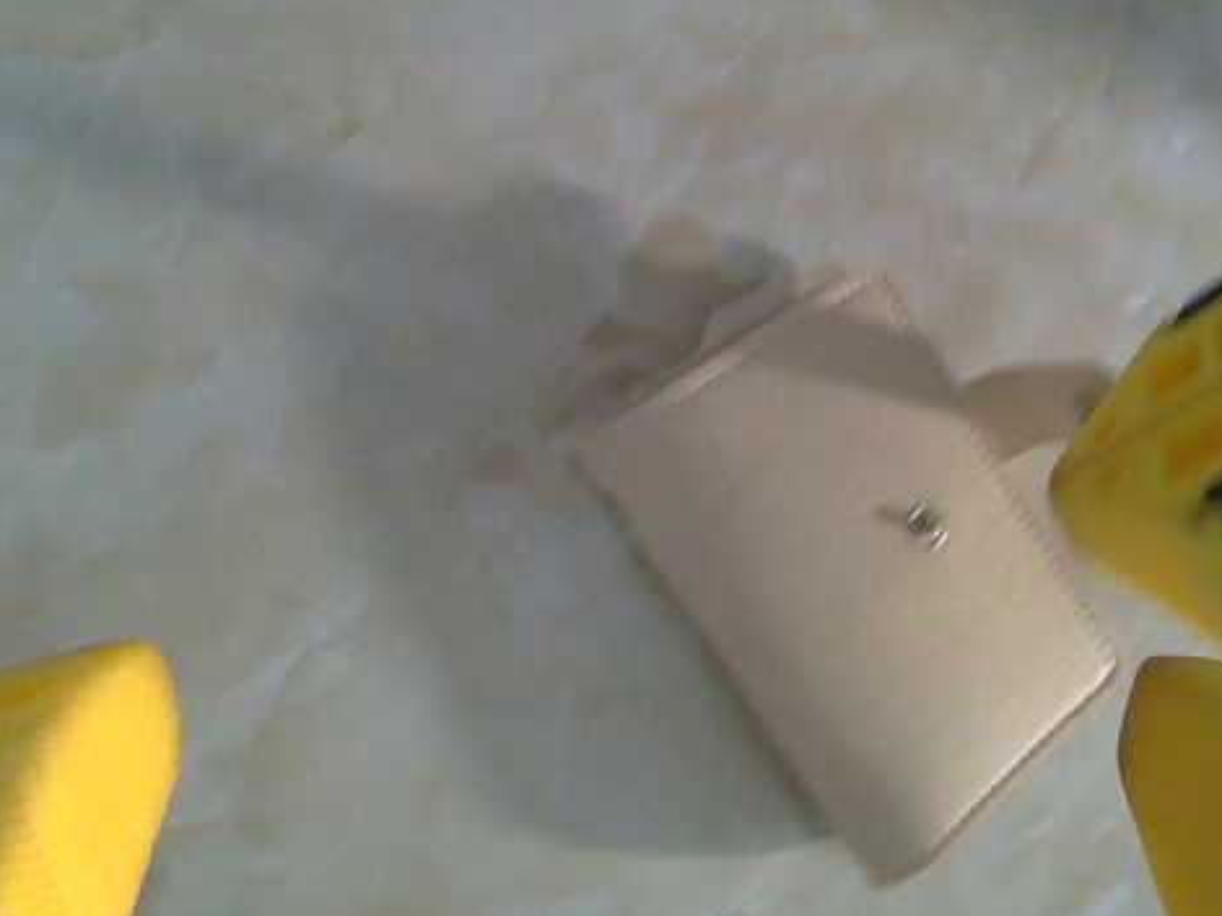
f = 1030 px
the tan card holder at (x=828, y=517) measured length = 10 cm.
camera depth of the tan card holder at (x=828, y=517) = 20 cm.
